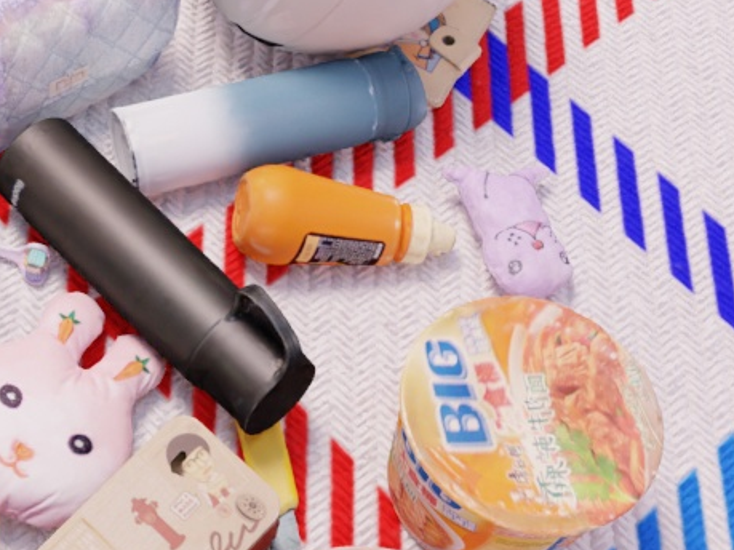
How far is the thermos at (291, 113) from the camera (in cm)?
101.1
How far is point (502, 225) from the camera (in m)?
0.98
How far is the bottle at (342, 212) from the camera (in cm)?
98.0
